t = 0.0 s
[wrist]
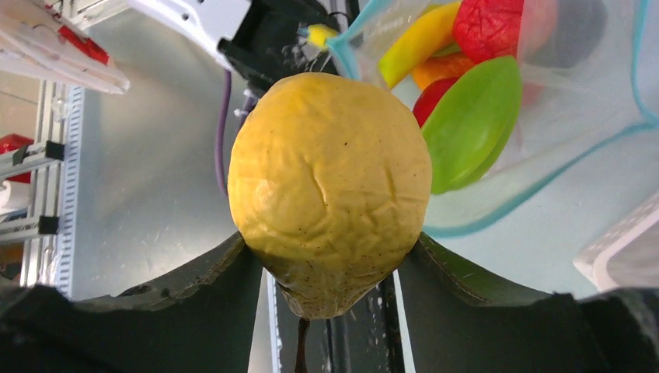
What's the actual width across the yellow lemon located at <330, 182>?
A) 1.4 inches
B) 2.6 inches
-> B
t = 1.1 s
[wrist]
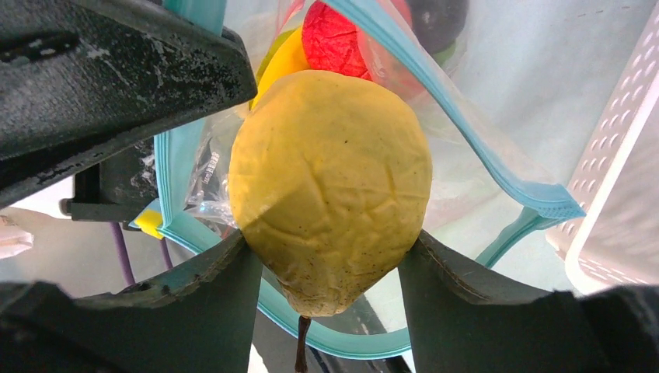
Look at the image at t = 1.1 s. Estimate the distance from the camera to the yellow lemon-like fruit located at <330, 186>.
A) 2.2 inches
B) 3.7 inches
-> B
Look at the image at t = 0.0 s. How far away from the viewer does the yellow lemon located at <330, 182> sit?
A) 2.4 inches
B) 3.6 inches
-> B
